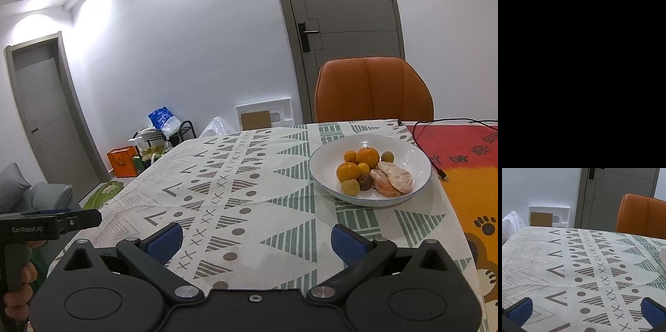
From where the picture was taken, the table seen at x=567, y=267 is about 15.6 in away.
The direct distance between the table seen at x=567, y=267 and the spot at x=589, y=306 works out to 5.1 in.
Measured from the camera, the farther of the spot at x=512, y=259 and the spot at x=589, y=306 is the spot at x=512, y=259.
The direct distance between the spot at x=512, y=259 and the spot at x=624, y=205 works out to 26.2 in.
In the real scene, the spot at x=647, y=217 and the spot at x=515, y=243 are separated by 30.9 in, point to point.
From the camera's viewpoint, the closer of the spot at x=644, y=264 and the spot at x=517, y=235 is the spot at x=644, y=264.
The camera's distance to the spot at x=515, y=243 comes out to 19.1 in.
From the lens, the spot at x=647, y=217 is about 37.5 in away.
